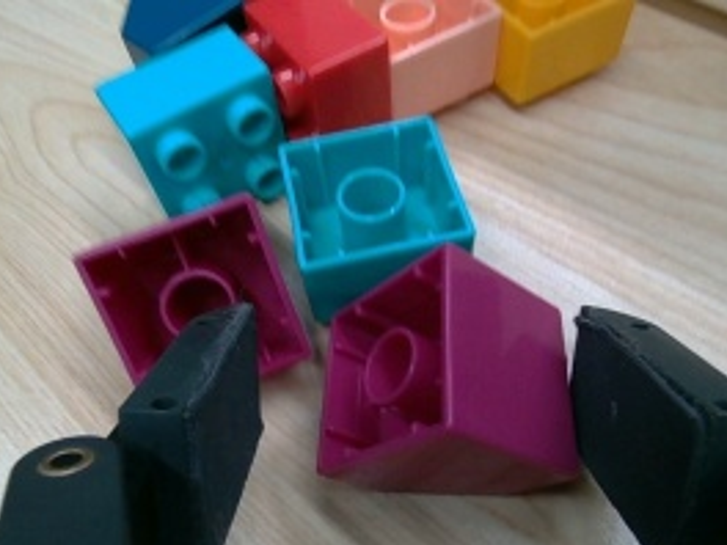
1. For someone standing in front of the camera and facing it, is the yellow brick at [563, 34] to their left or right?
Left
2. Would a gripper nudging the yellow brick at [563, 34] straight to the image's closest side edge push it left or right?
Right
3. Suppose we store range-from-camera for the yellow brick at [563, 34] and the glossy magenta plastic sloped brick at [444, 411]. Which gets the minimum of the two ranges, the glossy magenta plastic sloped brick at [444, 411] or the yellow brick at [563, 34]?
The glossy magenta plastic sloped brick
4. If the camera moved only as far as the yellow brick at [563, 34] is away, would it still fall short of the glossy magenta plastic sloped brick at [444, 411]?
No
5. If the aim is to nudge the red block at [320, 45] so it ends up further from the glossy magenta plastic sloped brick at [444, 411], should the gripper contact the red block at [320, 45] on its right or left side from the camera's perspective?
Right
